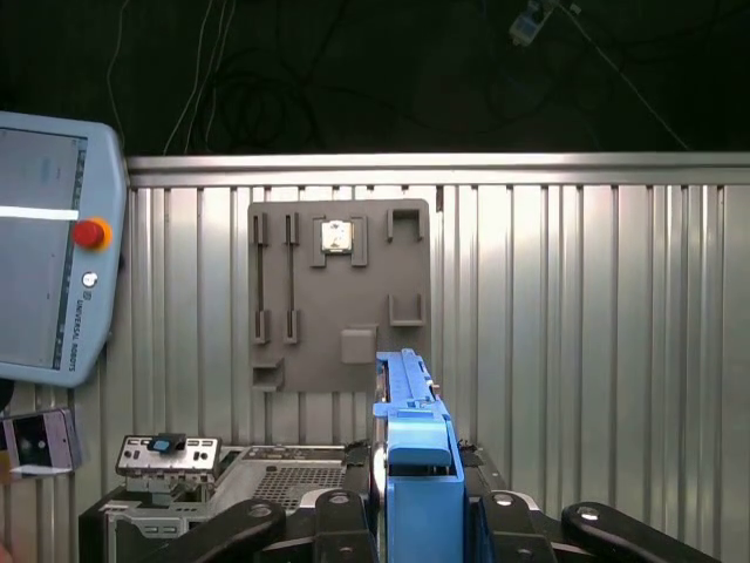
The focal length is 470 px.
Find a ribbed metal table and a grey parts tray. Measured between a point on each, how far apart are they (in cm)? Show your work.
Ribbed metal table: at (586, 352), depth ≈ 52.9 cm
Grey parts tray: at (339, 293), depth ≈ 52.8 cm
Difference in the image plane ≈ 29.1 cm
Depth difference = 52.9 − 52.8 = 0.1 cm
Total distance = √(difference in the image plane² + depth difference²) = √(29.1² + 0.1²) = 29.1 cm
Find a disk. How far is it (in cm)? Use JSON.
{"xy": [410, 434], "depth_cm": 13.0}
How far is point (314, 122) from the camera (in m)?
1.358
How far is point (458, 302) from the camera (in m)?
0.533
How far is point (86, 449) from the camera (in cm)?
54.6
